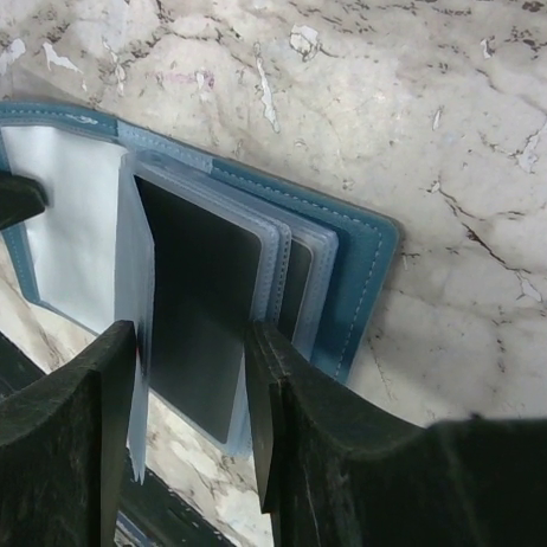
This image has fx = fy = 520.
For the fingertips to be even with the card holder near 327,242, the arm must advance 0.8 cm.
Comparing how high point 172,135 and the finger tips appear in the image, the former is higher.
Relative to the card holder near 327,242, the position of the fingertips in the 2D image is lower.
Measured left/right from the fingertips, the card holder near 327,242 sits 3.6 cm right.
